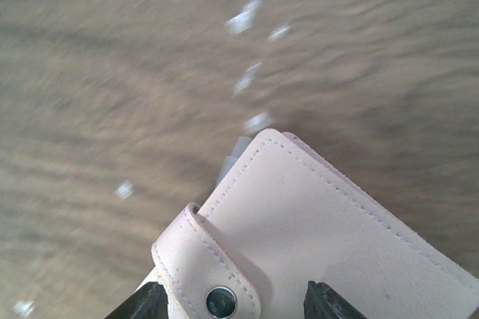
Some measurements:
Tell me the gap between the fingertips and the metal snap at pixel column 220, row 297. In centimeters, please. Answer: I estimate 0.5 centimeters.
